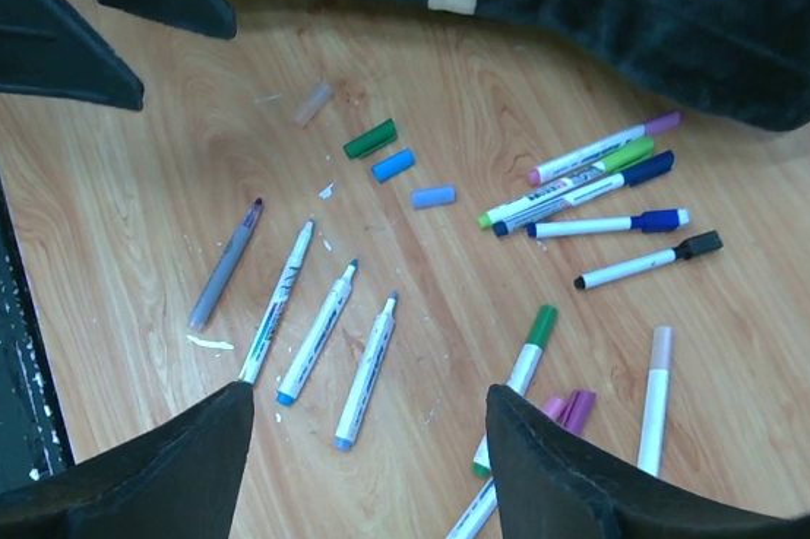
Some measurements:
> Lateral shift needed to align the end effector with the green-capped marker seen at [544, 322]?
Estimate: 10.8 centimeters right.
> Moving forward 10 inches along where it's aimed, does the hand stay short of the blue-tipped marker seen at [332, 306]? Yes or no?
No
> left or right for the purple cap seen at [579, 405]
Confirmed: right.
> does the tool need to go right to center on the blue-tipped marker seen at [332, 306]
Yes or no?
No
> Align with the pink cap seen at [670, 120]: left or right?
I'd say right.
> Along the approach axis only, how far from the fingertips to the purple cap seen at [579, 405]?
Approx. 11.6 centimeters.
